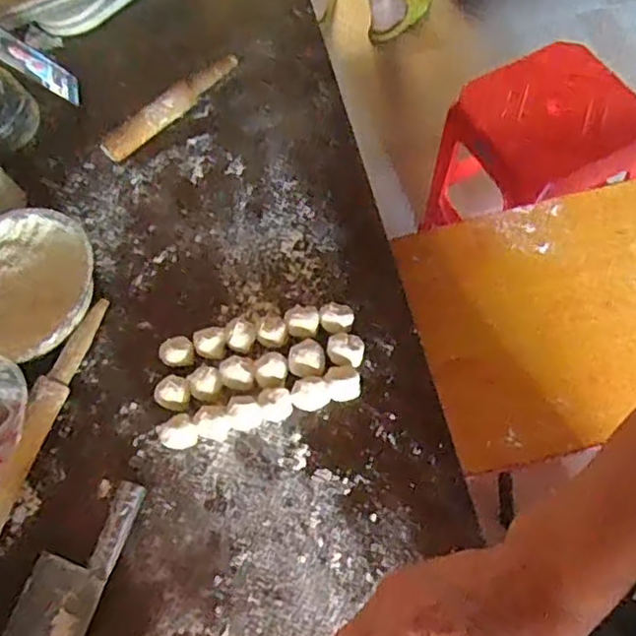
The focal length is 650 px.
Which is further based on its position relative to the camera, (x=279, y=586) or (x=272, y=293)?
(x=272, y=293)

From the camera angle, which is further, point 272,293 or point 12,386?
point 272,293

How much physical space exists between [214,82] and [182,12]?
206 millimetres

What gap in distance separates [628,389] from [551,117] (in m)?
0.587

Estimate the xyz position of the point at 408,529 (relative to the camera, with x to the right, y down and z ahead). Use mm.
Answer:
(95, 223, 688)

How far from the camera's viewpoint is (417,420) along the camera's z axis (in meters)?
0.742

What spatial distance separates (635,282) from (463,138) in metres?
0.496

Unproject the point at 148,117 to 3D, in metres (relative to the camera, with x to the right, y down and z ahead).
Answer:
(-0.258, -0.304, 0.990)

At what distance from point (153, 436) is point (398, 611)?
54.0cm

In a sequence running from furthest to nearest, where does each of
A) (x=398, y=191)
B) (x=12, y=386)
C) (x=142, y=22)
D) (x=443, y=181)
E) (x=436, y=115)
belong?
(x=436, y=115)
(x=398, y=191)
(x=443, y=181)
(x=142, y=22)
(x=12, y=386)

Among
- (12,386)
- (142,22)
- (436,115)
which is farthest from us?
(436,115)

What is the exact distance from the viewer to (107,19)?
1150 millimetres

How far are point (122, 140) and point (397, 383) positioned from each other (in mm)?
552

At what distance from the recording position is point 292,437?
750 mm

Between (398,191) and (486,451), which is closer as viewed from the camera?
(486,451)

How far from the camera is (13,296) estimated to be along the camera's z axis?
34.67 inches

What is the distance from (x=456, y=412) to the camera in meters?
0.917

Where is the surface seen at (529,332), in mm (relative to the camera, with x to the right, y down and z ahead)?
(311, 21, 960)

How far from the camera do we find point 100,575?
2.296 ft

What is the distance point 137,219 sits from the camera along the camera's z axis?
93.2 centimetres

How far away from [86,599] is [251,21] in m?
0.895

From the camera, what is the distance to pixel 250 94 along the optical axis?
3.362ft

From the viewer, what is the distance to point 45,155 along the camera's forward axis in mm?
1015
